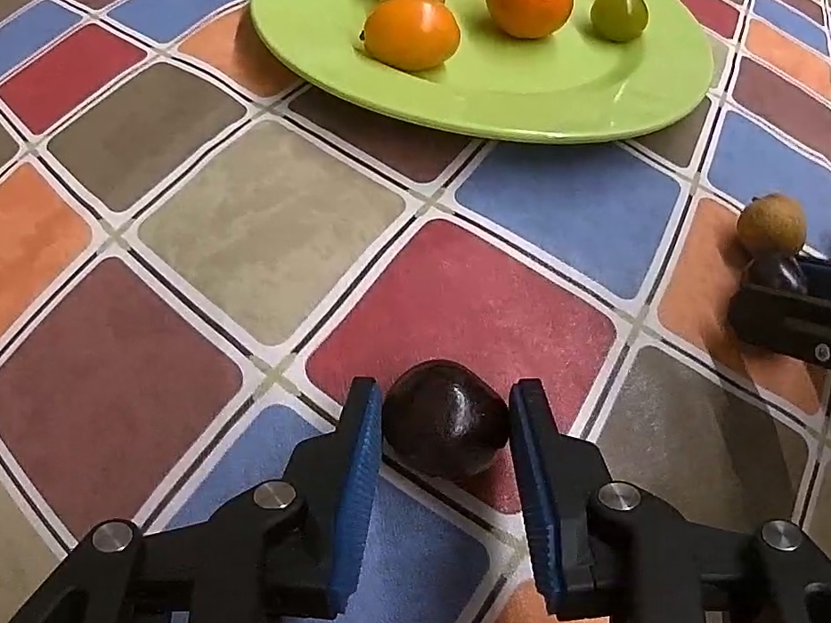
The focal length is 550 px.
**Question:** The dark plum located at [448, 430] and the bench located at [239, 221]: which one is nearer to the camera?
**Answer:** the dark plum

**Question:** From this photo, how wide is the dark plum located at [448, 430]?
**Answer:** about 3.0 cm

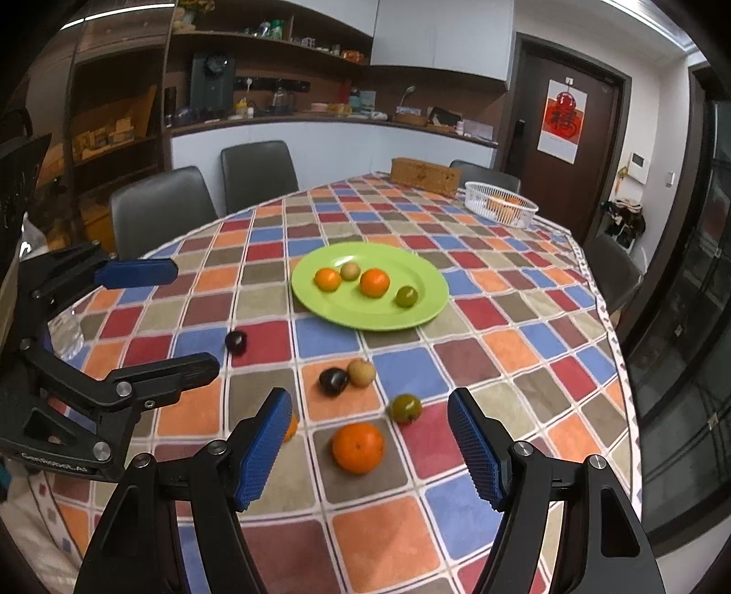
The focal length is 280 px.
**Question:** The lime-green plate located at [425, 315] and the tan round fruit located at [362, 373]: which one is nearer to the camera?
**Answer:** the tan round fruit

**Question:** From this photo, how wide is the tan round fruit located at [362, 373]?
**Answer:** about 2.6 cm

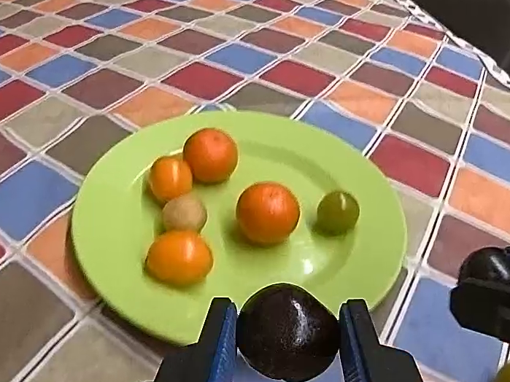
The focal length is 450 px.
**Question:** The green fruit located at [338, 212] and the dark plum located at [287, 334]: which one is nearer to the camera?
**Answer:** the dark plum

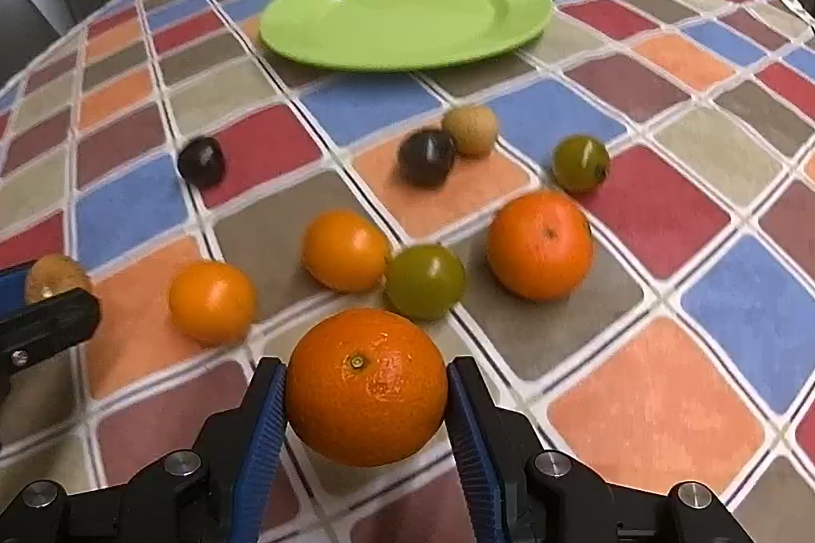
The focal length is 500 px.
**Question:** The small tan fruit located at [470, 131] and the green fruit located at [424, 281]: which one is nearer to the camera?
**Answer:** the green fruit

